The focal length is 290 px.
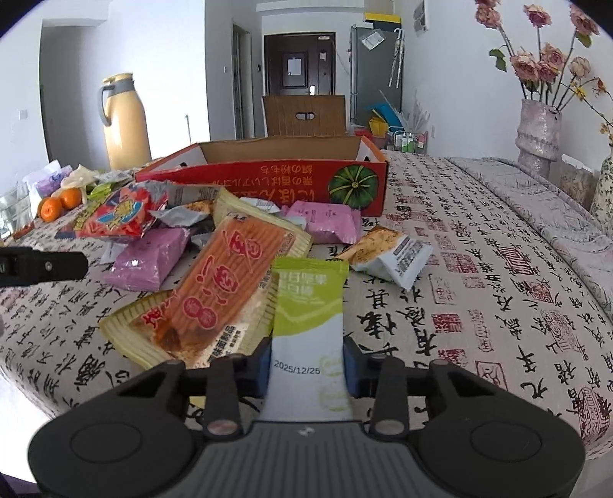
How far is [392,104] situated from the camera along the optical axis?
2573mm

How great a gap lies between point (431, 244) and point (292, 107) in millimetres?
1166

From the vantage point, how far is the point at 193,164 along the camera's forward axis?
467mm

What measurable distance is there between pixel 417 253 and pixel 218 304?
163mm

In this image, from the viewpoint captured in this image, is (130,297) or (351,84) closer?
(130,297)

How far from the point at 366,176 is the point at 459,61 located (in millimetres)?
1525

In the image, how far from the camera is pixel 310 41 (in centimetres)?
346.0

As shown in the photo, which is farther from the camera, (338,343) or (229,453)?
(338,343)

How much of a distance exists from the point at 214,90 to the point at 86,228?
3077 mm

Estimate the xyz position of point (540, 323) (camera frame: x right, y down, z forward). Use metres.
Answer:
(0.196, 0.039, 0.179)

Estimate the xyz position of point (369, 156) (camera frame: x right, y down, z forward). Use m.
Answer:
(0.095, -0.183, 0.399)

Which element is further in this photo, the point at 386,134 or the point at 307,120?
the point at 386,134

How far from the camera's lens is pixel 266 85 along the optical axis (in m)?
3.970

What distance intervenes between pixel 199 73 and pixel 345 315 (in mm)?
3038

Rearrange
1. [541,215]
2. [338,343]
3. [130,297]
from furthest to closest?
[541,215] > [130,297] > [338,343]

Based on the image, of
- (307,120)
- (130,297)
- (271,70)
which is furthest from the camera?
(271,70)

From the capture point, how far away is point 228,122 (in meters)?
2.980

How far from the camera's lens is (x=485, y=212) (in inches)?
14.68

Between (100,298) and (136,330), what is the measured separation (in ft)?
0.364

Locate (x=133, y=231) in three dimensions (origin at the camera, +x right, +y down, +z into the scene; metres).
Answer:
(-0.153, -0.040, 0.217)

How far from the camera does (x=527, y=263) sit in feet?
0.836

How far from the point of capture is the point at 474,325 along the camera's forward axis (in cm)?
18.4

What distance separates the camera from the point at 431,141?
1.730m
